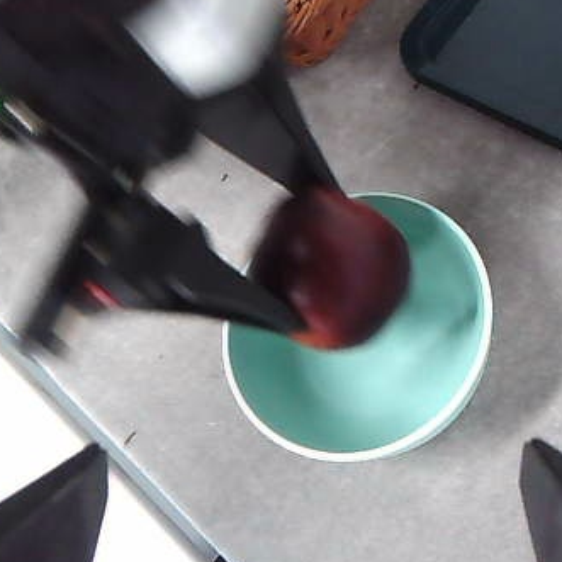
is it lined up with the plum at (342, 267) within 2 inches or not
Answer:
yes
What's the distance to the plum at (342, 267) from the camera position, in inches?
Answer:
approx. 10.2 inches
